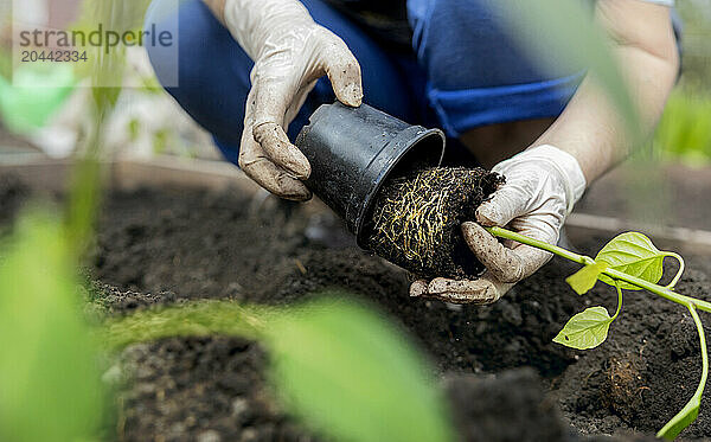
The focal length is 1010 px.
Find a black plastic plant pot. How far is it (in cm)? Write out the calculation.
Location: (362, 157)
Opposite edges: (306, 181), (442, 133)
Apparent size = √((442 - 306)² + (181 - 133)²) = 144 px
True size ≈ 10.6 cm
Depth = focal length × true size / apparent size = 1010 × 10.6 / 144 = 74.3 cm
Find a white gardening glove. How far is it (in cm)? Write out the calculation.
Location: (520, 213)
Opposite edges: (455, 302), (569, 154)
Apparent size = √((569 - 455)² + (302 - 154)²) = 187 px
True size ≈ 14.4 cm
Depth = focal length × true size / apparent size = 1010 × 14.4 / 187 = 77.8 cm
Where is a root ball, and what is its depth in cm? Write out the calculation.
Location: (430, 219)
Opposite edges: (385, 258), (486, 171)
Apparent size = √((486 - 385)² + (258 - 171)²) = 133 px
True size ≈ 9.6 cm
Depth = focal length × true size / apparent size = 1010 × 9.6 / 133 = 72.9 cm
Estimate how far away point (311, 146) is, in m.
0.757
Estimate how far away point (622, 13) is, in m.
0.849
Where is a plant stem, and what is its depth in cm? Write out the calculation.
Location: (540, 245)
Opposite edges: (486, 228), (594, 262)
Apparent size = √((594 - 486)² + (262 - 228)²) = 113 px
True size ≈ 8.1 cm
Depth = focal length × true size / apparent size = 1010 × 8.1 / 113 = 72.4 cm
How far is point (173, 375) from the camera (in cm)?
54.0
